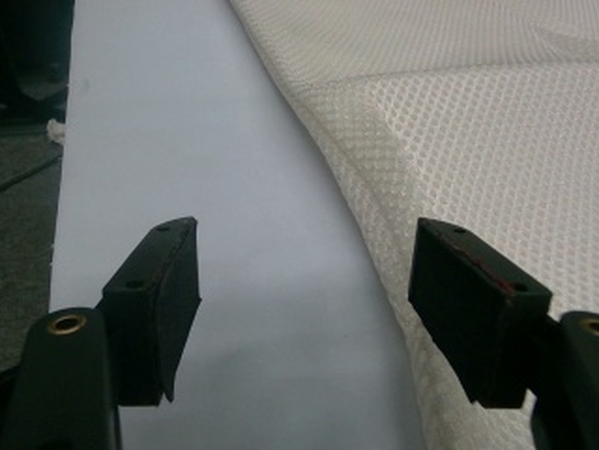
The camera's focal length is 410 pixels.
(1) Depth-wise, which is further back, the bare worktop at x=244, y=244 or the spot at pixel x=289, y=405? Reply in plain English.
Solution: the bare worktop at x=244, y=244
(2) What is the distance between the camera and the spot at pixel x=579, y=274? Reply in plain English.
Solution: Roughly 15.2 cm from the viewpoint.
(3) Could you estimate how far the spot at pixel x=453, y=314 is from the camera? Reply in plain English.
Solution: Roughly 8.6 cm.
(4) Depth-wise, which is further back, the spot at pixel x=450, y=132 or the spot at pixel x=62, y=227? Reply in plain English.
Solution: The spot at pixel x=450, y=132 sits farther back.
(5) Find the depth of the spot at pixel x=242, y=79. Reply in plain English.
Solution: About 20.8 cm from the camera.
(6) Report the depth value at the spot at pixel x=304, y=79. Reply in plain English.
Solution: Estimated at 21.1 cm.
